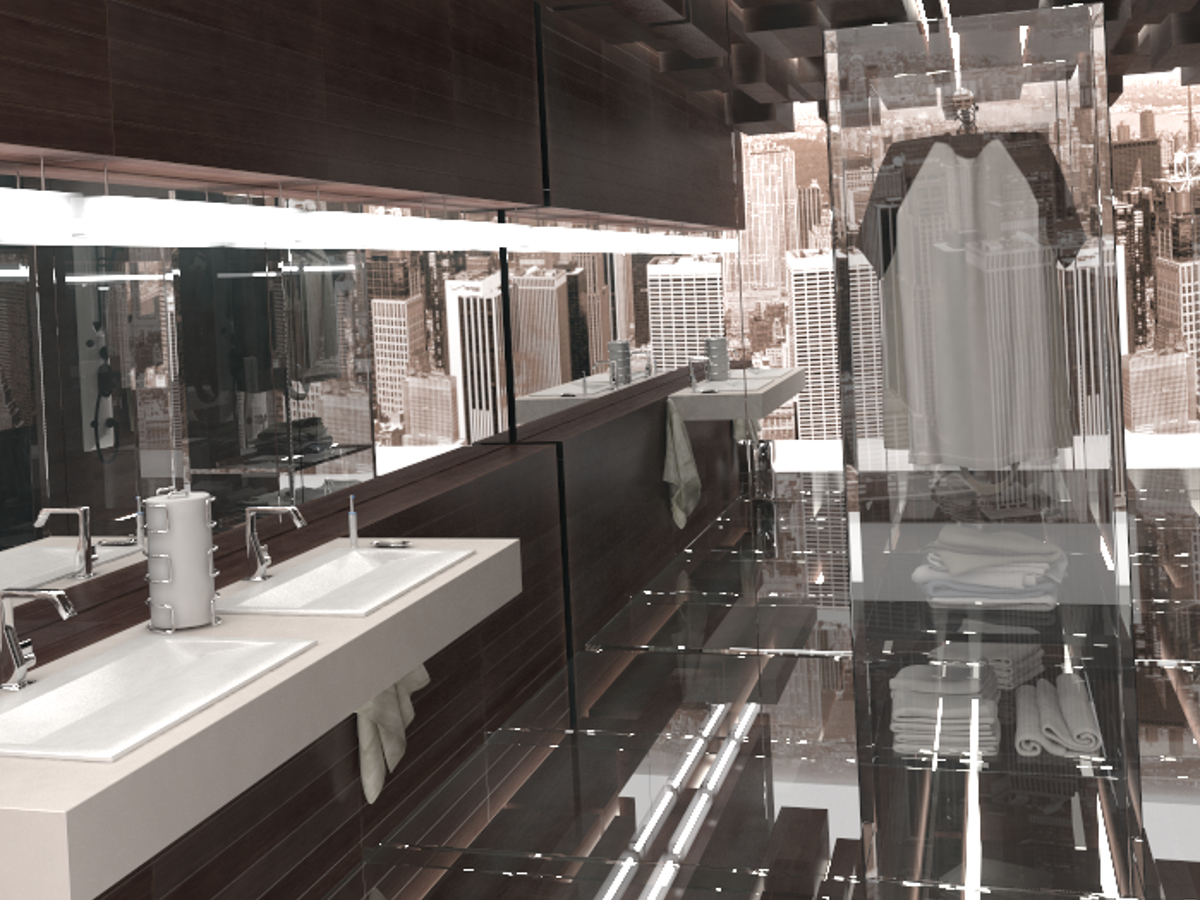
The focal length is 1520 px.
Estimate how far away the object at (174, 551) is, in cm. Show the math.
Edge pixels: (177, 491), (181, 630)
Physical size ≈ 26.9 cm
Size in pixels = √((181 − 177)² + (630 − 491)²) = 139 px
Depth = focal length × physical size ÷ size in pixels = 1520 × 26.9 ÷ 139 = 294.2 cm
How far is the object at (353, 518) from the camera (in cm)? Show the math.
Edge pixels: (351, 495), (353, 548)
Physical size ≈ 13.1 cm
Size in pixels = √((353 − 351)² + (548 − 495)²) = 53 px
Depth = focal length × physical size ÷ size in pixels = 1520 × 13.1 ÷ 53 = 375.7 cm
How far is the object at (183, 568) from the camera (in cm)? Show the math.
Edge pixels: (177, 491), (182, 629)
Physical size ≈ 27.0 cm
Size in pixels = √((182 − 177)² + (629 − 491)²) = 138 px
Depth = focal length × physical size ÷ size in pixels = 1520 × 27.0 ÷ 138 = 297.4 cm
